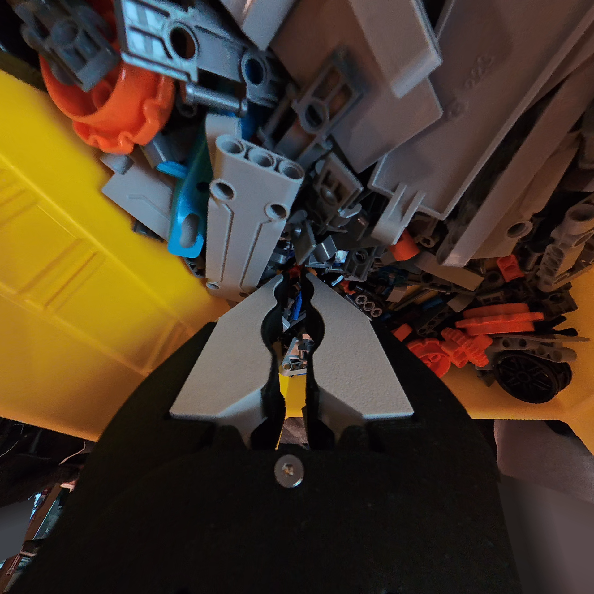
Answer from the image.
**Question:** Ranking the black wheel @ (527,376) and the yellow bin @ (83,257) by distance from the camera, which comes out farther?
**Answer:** the black wheel

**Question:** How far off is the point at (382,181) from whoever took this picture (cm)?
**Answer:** roughly 7.2 centimetres

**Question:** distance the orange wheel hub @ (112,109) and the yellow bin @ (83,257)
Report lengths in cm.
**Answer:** roughly 4.7 centimetres

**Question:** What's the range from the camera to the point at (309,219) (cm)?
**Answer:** roughly 8.7 centimetres

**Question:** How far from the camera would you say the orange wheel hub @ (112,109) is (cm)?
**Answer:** roughly 6.2 centimetres

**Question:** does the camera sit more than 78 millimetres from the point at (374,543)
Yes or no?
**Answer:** no

